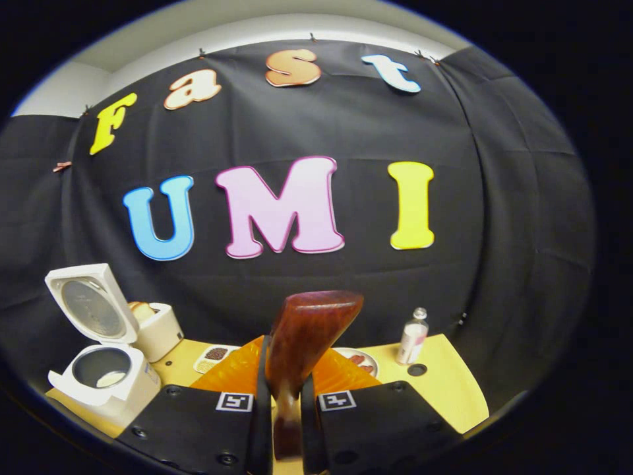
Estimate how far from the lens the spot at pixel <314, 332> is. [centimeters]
6.2 centimeters or so.
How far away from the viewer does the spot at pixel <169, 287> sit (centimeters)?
It's roughly 59.7 centimeters from the lens.
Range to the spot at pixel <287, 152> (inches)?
23.1 inches, roughly.
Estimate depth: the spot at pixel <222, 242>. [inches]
23.7 inches.
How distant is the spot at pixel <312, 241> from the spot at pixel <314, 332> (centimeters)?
My estimate is 56.4 centimeters.
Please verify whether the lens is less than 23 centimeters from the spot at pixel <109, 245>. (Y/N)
N
